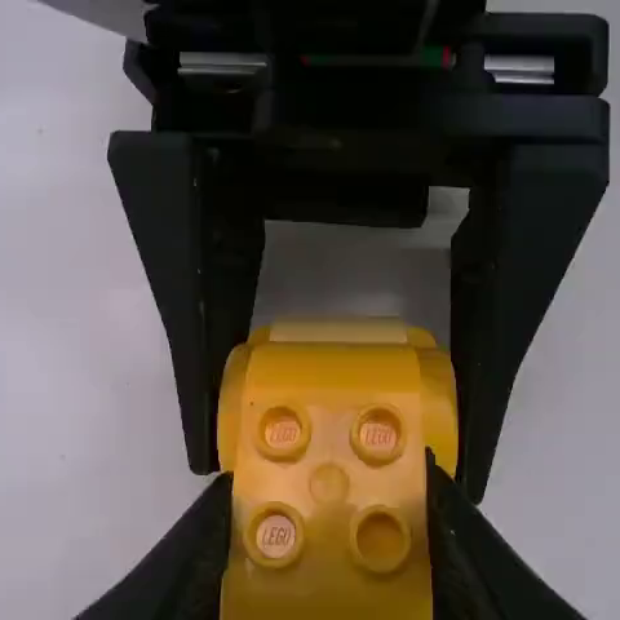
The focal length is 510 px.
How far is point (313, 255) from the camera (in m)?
0.172
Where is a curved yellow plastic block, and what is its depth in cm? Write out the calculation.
Pixel: (332, 407)
Endpoints: (233, 470), (454, 470)
Size in the image = 454 - 233 = 221 px
Actual size ≈ 4.1 cm
Distance = focal length × actual size / size in the image = 510 × 4.1 / 221 = 9.5 cm
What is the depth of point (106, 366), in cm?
15.7
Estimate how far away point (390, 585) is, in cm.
7.8
